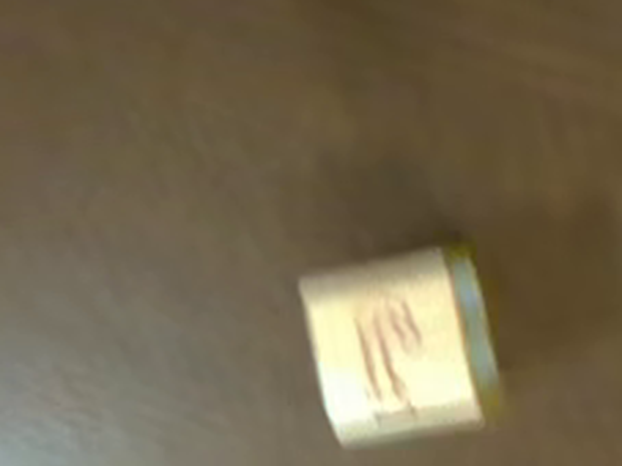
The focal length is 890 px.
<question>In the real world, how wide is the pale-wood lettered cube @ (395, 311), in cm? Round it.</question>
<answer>Probably around 3 cm.</answer>
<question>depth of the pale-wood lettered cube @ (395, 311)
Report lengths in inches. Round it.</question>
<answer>Around 7 in.</answer>
